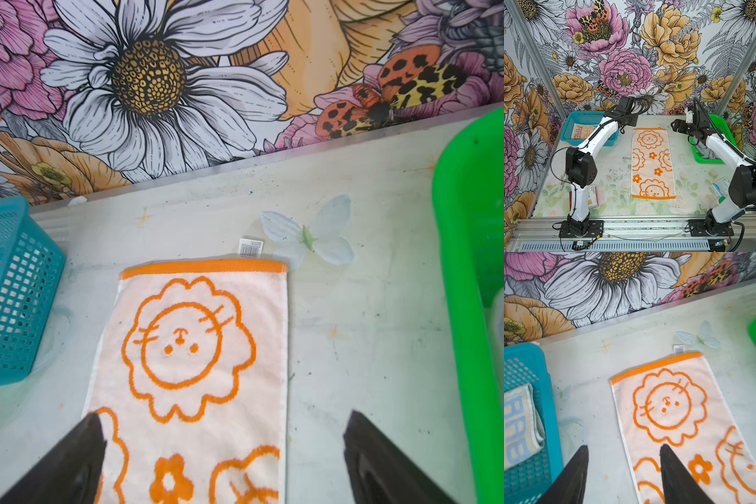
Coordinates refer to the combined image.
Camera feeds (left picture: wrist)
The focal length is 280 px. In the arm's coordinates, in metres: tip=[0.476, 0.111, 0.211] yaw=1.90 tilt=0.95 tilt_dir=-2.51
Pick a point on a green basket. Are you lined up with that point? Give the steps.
Green basket: at (460, 218)
Going straight down, the gripper lands at: (303, 409)
Error right in the image ≈ 0.128 m
Error up in the image ≈ 0.109 m
Image right, in the arm's axes = (cos(yaw), sin(yaw)) = (cos(1.90), sin(1.90)) = (-0.323, 0.946)
Image up, in the arm's axes = (-sin(yaw), cos(yaw)) = (-0.946, -0.323)
Move = error right * image right + error up * image up = 0.128 * (-0.323, 0.946) + 0.109 * (-0.946, -0.323) = (-0.144, 0.086) m
Goal = tip + move = (0.476, 0.111) + (-0.144, 0.086) = (0.332, 0.197) m
Length of the move = sqrt((-0.144)^2 + 0.086^2) = 0.168 m
Lined up (within 0.02 m)? 0.168 >= 0.02, so no
